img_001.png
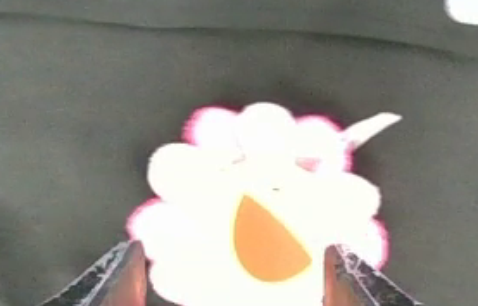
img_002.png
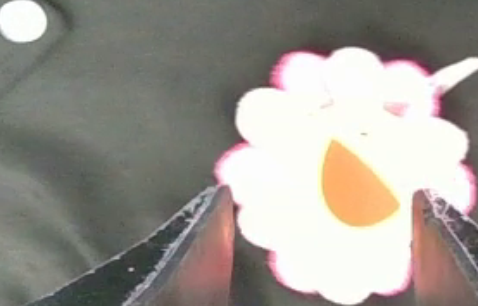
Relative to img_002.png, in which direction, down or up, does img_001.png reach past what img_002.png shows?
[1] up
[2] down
[1]
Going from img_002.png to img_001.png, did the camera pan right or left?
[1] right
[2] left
[1]
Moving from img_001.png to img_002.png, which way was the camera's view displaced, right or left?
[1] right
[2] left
[2]
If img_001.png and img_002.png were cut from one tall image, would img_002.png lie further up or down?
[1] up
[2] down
[2]
